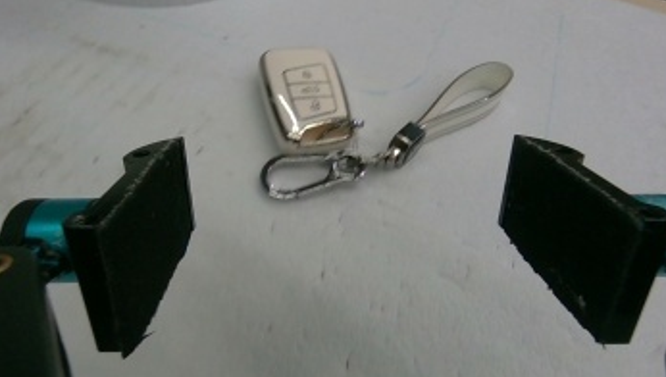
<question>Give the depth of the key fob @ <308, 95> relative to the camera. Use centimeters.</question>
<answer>19.4 cm</answer>
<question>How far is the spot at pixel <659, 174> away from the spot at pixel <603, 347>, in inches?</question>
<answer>4.2 in</answer>
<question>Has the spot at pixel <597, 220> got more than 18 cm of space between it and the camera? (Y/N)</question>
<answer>N</answer>
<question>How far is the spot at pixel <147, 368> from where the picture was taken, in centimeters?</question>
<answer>13.2 cm</answer>
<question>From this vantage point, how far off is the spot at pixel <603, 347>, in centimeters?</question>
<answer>15.5 cm</answer>
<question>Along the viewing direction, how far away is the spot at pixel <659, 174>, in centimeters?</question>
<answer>21.2 cm</answer>
